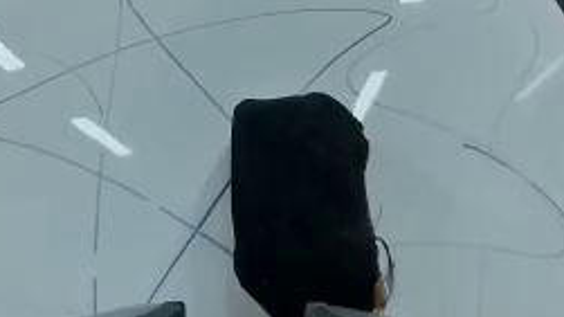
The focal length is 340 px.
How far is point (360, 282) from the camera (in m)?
0.14
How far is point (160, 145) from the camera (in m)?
0.23
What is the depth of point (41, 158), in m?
0.24
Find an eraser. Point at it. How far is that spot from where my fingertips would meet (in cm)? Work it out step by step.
Where the fingertips would meet: at (223, 298), depth ≈ 10.7 cm
Eraser: at (304, 196), depth ≈ 16.3 cm
Forward = object depth - fingertip depth = 16.3 - 10.7 = 5.6 cm
Right of the fingertips ≈ 3.6 cm
Down from the fingertips ≈ -2.5 cm
Straight-line distance = sqrt(forward^2 + right^2 + down^2) = sqrt(5.6^2 + 3.6^2 + (-2.5)^2) = 7.1 cm
